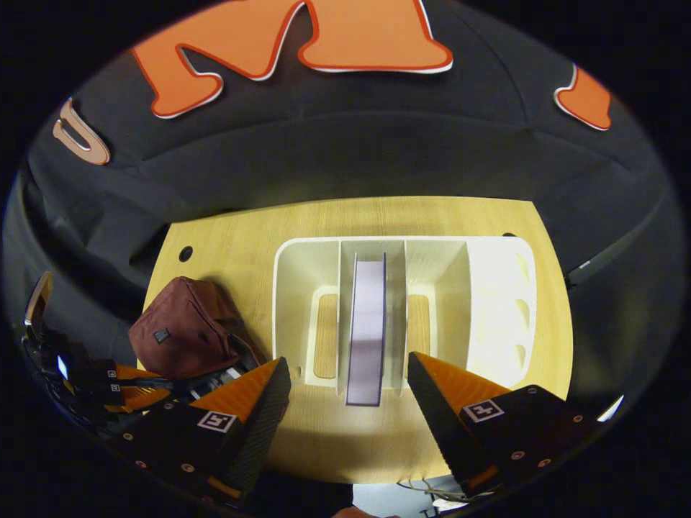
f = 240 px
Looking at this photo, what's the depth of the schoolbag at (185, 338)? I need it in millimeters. I'd estimate 356 mm.
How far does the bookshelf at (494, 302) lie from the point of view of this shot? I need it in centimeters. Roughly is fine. That's 24 cm.
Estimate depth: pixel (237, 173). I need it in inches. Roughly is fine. Approximately 14 in.
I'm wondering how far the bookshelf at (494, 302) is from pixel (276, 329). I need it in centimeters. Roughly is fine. Straight line: 28 cm.
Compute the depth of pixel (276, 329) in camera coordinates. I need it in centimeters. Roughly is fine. Somewhere near 29 cm.
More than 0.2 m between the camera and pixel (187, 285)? Yes
